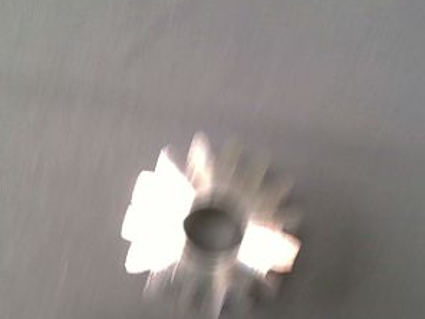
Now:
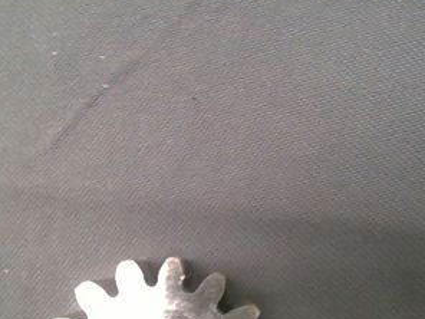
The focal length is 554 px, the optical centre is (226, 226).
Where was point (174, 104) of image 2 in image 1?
[226, 33]
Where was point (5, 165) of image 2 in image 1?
[88, 70]
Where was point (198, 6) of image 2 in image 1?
out of view
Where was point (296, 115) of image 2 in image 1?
[321, 51]
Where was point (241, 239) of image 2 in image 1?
[271, 144]
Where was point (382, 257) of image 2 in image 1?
[377, 167]
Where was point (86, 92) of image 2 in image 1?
[157, 17]
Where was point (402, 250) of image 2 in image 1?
[393, 163]
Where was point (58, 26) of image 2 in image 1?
out of view
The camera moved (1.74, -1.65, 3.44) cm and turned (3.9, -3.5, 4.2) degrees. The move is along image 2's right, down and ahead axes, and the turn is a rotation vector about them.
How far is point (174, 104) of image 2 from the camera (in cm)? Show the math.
In image 1: (226, 33)
Lens distortion: small
Without the rotation = (226, 33) rotated by (-3.9, 3.5, -4.2) degrees = (247, 73)
Shift in x = 247 − 174 = 73 px
Pixels from centre = 247 − 226 = 21 px
Depth = (focal length × move right − pixels from centre × move ahead) / shift = (554 × 1.74 − 21 × 3.44) / 73 = (963.96 − 72.24) / 73 = 891.72 / 73 = 12.2 cm
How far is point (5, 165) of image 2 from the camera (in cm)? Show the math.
In image 1: (88, 70)
Lens distortion: small
Without the rotation = (88, 70) rotated by (-3.9, 3.5, -4.2) degrees = (116, 121)
Shift in x = 116 − 5 = 111 px
Pixels from centre = 116 − 226 = -110 px
Depth = (focal length × move right − pixels from centre × move ahead) / shift = (554 × 1.74 − (-110) × 3.44) / 111 = (963.96 − (-378.4)) / 111 = 1342.36 / 111 = 12.1 cm
